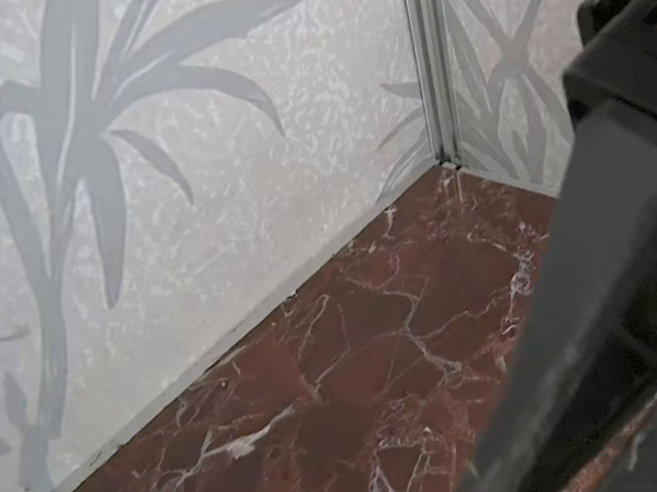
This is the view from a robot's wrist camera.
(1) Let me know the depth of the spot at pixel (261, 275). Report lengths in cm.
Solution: roughly 74.1 centimeters
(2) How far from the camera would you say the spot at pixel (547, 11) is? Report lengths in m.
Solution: roughly 0.693 meters
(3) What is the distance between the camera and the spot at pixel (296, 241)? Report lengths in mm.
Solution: roughly 766 millimeters
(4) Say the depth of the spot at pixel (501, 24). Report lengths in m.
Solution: roughly 0.745 meters
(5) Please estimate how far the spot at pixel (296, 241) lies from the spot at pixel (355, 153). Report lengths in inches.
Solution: roughly 5.2 inches
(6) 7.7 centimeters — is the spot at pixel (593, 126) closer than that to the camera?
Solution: no
